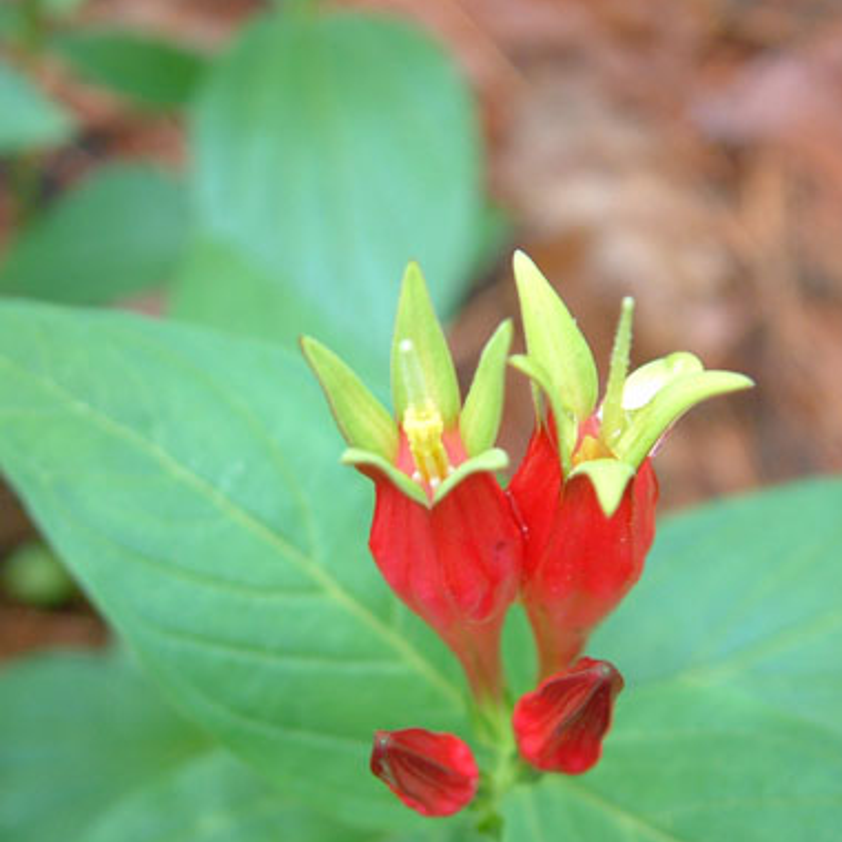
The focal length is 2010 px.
Input: Quick check: width of the unopened red flower bud at <568, 716>?
Output: about 0.8 centimeters
Input: What's the distance to the unopened red flower bud at <568, 716> from the camera position?
Output: about 17.6 centimeters
Input: In this picture, how far from the camera is the red tubular flower at <437, 484>?
Output: about 17.6 centimeters
